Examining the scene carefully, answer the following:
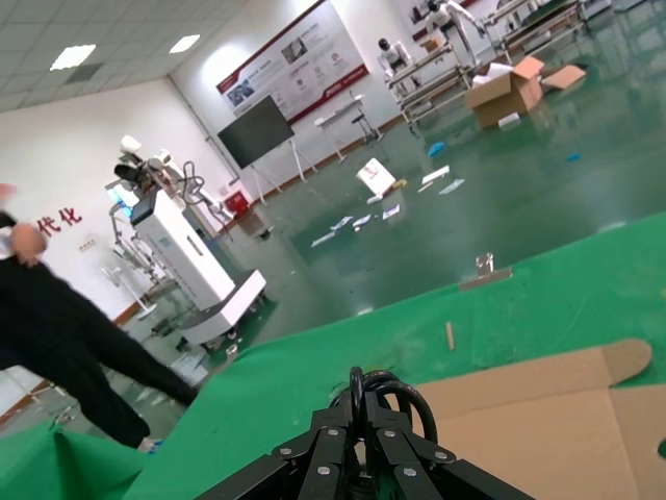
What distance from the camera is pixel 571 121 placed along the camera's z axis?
10.435 feet

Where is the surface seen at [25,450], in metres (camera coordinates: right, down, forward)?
(-0.797, 0.509, 1.038)

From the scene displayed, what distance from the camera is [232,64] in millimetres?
7341

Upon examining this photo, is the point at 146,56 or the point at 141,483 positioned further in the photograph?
the point at 146,56

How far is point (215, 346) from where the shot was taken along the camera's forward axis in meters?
3.129

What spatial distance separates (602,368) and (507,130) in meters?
3.964

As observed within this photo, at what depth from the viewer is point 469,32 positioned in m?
6.201

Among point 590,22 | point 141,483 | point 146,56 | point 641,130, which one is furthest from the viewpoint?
point 146,56

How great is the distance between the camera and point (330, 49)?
691.8cm

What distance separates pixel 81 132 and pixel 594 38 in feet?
25.104

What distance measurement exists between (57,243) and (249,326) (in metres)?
4.477

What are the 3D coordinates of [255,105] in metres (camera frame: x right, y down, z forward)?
(-1.471, -2.712, 7.509)

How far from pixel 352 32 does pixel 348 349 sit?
722.1 centimetres

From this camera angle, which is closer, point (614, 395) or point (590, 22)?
point (614, 395)

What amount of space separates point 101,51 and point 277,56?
2746 millimetres

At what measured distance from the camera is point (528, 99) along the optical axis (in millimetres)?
3701

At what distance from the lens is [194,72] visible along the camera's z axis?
7.513m

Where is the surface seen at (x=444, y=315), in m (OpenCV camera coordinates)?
(0.149, 0.085, 0.553)

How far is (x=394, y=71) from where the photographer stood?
6763 millimetres

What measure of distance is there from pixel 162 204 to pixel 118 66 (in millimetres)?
5158

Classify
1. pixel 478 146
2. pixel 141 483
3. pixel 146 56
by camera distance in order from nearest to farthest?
1. pixel 141 483
2. pixel 478 146
3. pixel 146 56

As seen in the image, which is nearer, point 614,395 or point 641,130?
point 614,395

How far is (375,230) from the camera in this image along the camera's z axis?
11.527 ft
